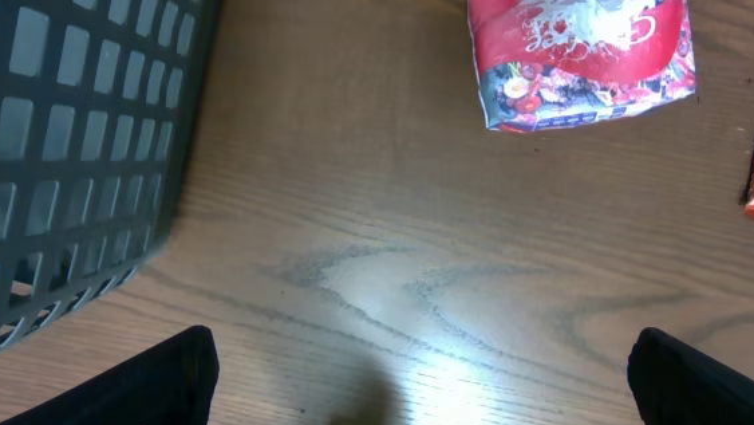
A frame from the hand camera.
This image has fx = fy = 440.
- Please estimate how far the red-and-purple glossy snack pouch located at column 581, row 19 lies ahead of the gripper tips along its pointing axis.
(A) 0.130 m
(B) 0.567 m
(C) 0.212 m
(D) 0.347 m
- (C) 0.212 m
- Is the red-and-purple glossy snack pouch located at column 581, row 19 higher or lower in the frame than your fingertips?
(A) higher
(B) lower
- (A) higher
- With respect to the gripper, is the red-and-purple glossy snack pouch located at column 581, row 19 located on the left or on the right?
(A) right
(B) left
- (A) right
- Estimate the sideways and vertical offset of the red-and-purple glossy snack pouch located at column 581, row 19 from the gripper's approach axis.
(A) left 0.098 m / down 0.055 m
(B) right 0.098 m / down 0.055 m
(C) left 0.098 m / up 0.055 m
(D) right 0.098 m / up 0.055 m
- (D) right 0.098 m / up 0.055 m
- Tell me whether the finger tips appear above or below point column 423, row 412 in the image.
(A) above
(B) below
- (A) above
